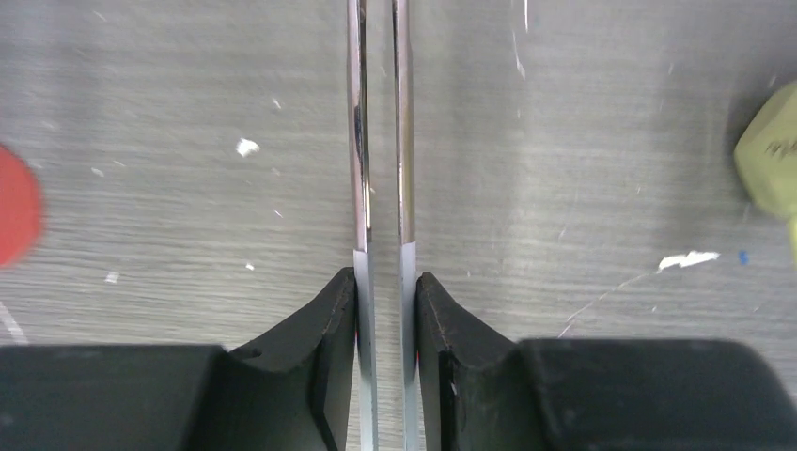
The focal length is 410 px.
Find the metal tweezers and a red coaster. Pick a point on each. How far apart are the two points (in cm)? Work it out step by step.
Metal tweezers: pixel (355, 49), depth ≈ 20.0 cm
Red coaster: pixel (21, 194), depth ≈ 21.9 cm
Difference across the image ≈ 19.7 cm
Depth difference = 21.9 − 20.0 = 1.9 cm
Straight-line distance = √(difference across the image² + depth difference²) = √(19.7² + 1.9²) = 19.8 cm
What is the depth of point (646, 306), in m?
0.21
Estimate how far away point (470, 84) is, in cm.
20.0
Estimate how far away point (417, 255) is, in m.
0.21
